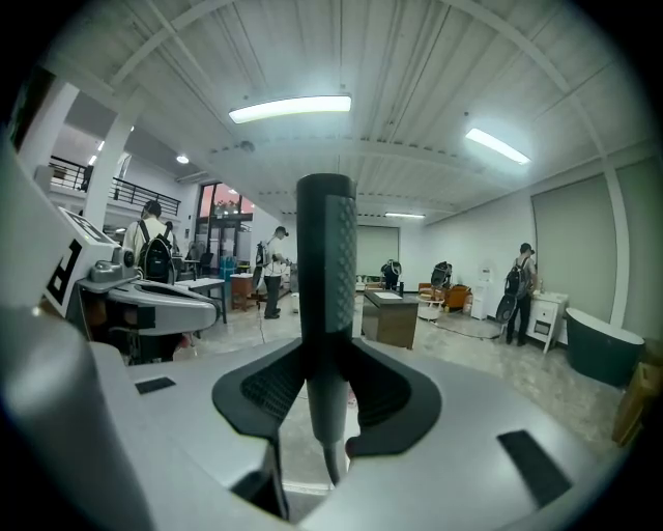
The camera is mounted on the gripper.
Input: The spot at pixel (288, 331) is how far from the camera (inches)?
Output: Close to 95.7 inches.
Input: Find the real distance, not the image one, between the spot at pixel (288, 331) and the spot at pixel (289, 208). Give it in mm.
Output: Somewhere around 4149 millimetres.
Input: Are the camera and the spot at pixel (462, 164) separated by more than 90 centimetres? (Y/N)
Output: Y
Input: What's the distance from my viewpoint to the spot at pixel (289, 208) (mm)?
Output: Estimated at 5190 millimetres.
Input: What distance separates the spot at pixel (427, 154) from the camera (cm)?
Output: It's 187.8 centimetres away.
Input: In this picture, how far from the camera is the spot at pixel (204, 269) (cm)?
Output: 358.0 centimetres, roughly.
